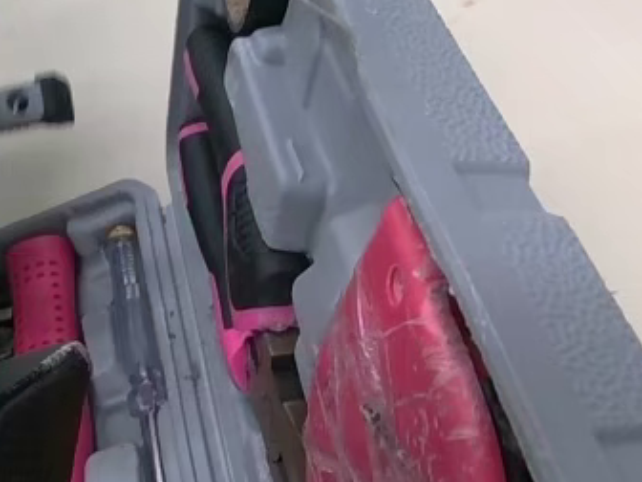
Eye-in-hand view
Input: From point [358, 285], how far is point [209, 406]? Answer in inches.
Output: Somewhere around 4.8 inches.
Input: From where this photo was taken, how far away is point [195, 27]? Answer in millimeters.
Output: Somewhere near 162 millimeters.
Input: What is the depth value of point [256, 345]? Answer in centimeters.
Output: It's roughly 16.1 centimeters from the lens.
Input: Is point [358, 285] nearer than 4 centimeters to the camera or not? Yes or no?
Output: no
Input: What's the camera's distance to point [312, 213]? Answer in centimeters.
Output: About 11.4 centimeters.
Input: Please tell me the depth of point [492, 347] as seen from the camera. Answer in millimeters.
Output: Approximately 62 millimeters.
